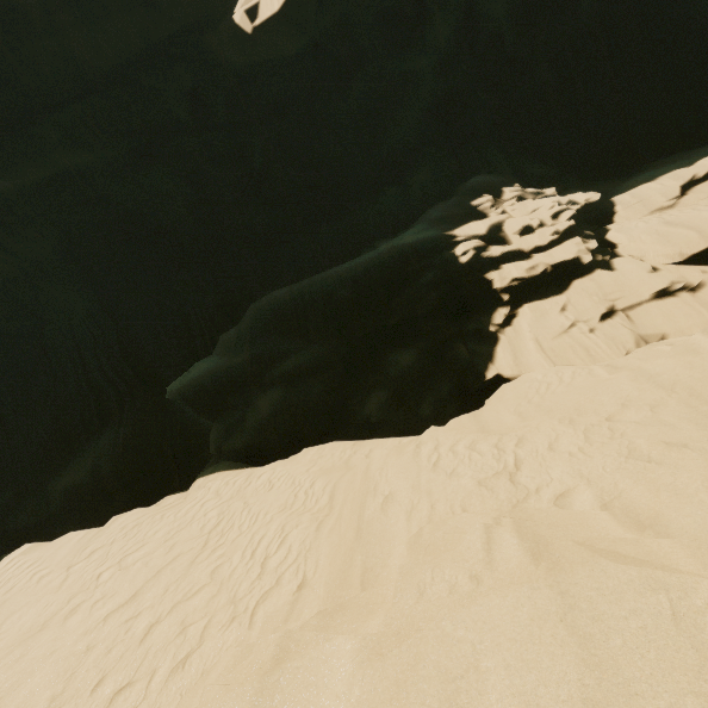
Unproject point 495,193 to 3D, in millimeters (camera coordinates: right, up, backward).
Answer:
(6401, 7229, -17190)

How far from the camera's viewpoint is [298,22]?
17641 millimetres

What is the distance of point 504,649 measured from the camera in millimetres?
2029

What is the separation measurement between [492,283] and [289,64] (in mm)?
14946

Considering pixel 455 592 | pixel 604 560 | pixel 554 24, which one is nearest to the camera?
pixel 604 560

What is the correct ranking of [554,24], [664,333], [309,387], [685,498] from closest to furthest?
[685,498] < [664,333] < [309,387] < [554,24]

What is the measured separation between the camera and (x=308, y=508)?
818 cm

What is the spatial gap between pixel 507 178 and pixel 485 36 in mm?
6656

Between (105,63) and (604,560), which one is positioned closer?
(604,560)

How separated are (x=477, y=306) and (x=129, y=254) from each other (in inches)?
702

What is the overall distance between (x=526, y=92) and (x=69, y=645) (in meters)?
25.2

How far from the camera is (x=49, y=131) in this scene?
17.6m

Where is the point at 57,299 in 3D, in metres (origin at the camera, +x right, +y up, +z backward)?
(-16.58, 3.02, -21.82)

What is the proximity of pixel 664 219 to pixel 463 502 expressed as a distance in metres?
14.5

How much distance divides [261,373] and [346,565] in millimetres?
11864

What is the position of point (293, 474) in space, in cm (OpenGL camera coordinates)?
(-152, -308, -969)

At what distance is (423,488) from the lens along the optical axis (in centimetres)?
560

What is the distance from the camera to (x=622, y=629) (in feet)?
6.28

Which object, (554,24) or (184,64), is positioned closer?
(554,24)

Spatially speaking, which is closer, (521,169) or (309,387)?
(309,387)

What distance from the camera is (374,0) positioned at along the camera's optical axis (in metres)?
17.2

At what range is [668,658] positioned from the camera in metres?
1.74

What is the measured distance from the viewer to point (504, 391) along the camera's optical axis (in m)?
8.81
